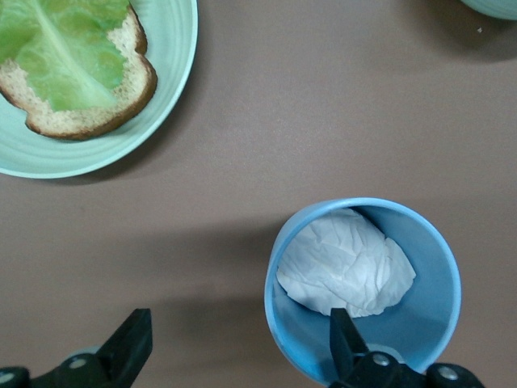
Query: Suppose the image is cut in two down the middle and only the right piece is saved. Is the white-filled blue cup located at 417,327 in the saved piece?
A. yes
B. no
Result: A
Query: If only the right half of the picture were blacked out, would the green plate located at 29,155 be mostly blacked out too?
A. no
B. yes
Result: A
